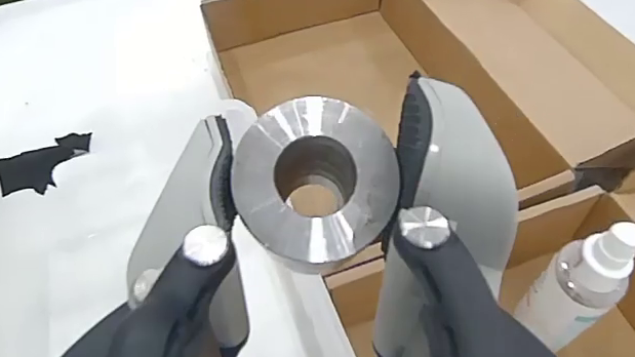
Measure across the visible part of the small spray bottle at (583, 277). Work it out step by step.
True span ≈ 3.9 cm
Endpoints: (558, 252), (612, 306)
Span in pixels = √((612 − 558)² + (306 − 252)²) = 76 px
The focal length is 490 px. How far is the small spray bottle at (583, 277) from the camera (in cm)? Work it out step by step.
Depth = focal length × true span ÷ span in pixels = 490 × 3.9 ÷ 76 = 25.1 cm
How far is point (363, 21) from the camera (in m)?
0.576
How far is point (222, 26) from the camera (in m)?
0.523
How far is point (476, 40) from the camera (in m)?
0.467
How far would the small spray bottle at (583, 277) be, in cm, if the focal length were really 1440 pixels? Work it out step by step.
Depth = focal length × true span ÷ span in pixels = 1440 × 3.9 ÷ 76 = 73.9 cm
